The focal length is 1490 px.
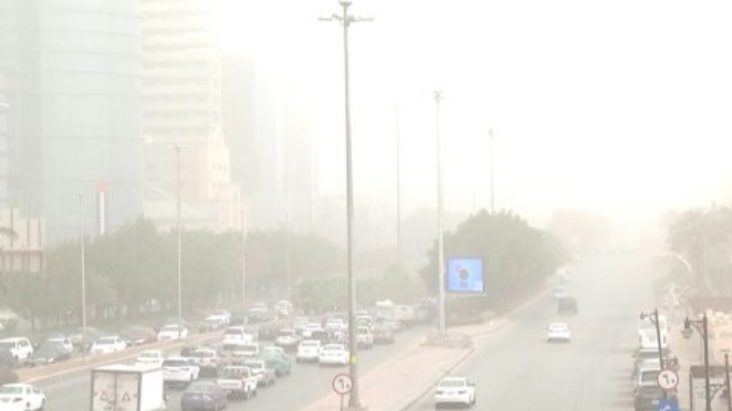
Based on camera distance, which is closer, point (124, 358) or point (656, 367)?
point (656, 367)

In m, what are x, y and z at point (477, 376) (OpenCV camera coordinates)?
(5.55, 8.52, 74.63)

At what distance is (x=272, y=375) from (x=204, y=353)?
240 inches

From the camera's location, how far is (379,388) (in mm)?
67017

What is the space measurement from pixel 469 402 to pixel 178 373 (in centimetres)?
1649

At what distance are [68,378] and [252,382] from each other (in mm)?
12105

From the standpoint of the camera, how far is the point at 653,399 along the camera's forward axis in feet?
177

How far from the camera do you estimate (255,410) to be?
58.6 m

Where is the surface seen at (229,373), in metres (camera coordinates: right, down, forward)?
(-5.91, 7.31, 64.72)

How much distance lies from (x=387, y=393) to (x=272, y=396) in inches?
196

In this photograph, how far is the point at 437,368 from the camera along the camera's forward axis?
255 ft

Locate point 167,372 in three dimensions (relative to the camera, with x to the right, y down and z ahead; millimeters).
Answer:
(-9251, 7763, 69190)

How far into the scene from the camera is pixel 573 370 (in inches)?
3046

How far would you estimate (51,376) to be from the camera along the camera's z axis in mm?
70545

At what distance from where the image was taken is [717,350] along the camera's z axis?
79.1 m

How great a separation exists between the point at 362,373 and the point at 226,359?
7.35 m

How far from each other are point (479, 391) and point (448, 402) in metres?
7.93

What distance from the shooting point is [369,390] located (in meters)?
66.2

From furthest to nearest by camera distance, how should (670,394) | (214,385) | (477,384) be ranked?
1. (477,384)
2. (214,385)
3. (670,394)

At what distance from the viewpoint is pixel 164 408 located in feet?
171

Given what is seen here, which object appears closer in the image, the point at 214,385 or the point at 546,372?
the point at 214,385

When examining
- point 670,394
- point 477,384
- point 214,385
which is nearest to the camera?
point 670,394

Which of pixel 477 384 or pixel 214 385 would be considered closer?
pixel 214 385
